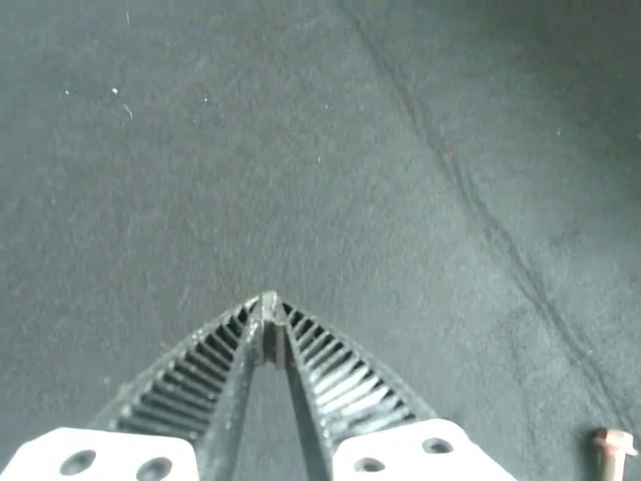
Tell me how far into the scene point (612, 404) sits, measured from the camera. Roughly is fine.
Around 238 millimeters.

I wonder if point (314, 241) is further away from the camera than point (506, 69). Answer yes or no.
No.

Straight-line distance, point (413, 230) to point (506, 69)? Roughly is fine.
Around 135 millimeters.

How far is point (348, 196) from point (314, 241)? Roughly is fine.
Around 33 millimeters.

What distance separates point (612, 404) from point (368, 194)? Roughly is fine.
Around 169 millimeters.

